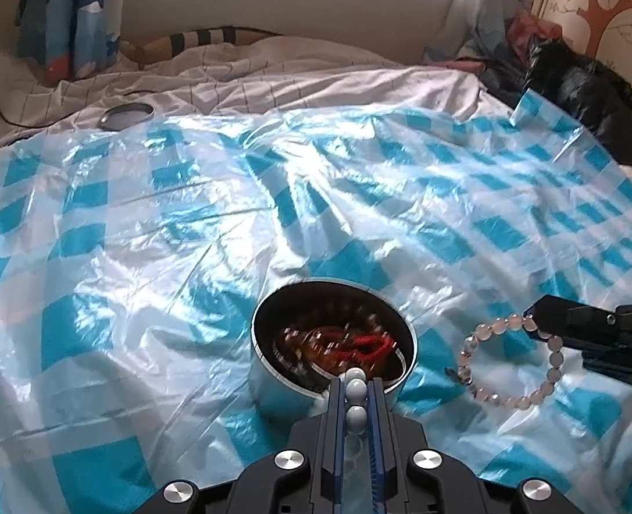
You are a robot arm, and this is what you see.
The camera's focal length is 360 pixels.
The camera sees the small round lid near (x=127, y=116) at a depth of 53.6 cm.
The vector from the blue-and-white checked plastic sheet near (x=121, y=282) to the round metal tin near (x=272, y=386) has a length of 15.0 cm.
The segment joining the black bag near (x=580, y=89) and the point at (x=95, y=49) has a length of 118.7 cm.
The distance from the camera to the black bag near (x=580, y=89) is 69.4 cm.
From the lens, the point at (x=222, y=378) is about 21.1 cm away.
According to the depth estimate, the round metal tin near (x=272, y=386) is 17.7 cm from the camera.
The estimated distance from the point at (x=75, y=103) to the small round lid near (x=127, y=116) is 15.3 cm.
